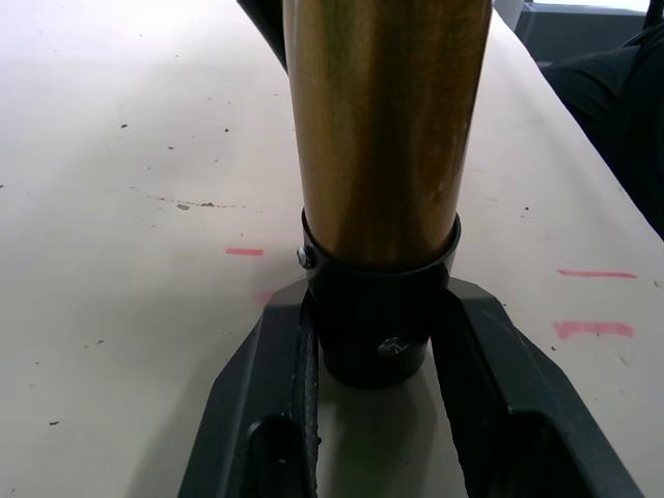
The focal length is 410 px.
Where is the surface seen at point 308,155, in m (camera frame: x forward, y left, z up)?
(0.062, 0.003, 0.014)

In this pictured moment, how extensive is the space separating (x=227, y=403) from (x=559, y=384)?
5.0 centimetres

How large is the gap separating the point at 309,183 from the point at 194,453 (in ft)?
0.141

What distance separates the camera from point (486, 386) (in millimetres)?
62

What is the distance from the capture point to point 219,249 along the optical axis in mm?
126

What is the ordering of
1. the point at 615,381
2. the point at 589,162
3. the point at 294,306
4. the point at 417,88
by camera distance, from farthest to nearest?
the point at 589,162 > the point at 615,381 > the point at 294,306 > the point at 417,88

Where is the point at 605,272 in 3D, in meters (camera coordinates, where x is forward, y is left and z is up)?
(0.126, -0.086, -0.007)

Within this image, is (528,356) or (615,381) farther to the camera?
(615,381)

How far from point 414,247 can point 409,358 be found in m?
0.031

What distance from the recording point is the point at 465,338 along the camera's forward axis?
0.069 m

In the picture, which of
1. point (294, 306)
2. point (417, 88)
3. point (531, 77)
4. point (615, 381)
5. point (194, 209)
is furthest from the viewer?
point (531, 77)

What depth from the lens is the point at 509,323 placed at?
0.069 metres

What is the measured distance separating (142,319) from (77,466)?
3.6 centimetres

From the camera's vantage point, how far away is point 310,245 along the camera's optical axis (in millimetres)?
72

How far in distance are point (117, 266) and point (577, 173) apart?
0.173 m

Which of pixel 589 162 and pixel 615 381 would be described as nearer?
pixel 615 381

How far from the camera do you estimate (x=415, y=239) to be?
0.065m

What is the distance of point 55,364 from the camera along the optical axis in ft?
0.320

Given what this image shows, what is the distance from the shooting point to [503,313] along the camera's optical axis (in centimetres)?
7.1

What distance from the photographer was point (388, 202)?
0.199 ft

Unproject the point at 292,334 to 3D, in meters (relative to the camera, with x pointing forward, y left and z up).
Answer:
(0.070, 0.007, -0.014)

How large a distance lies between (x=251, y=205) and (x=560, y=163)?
12.9 cm

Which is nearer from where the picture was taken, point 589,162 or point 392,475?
point 392,475
